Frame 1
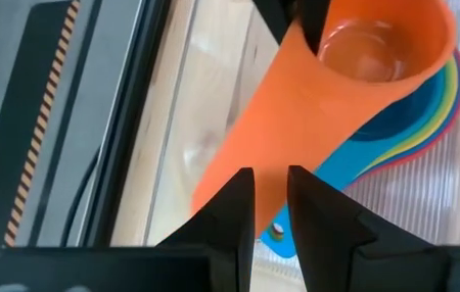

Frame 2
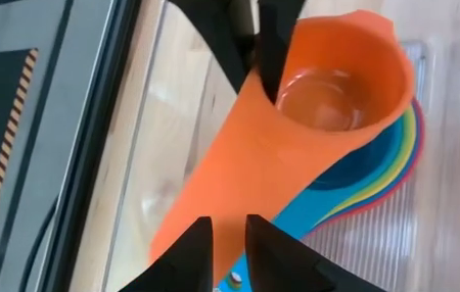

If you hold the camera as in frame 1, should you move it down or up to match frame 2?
up
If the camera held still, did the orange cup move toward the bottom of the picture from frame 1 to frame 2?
yes
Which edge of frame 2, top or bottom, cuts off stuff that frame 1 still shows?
bottom
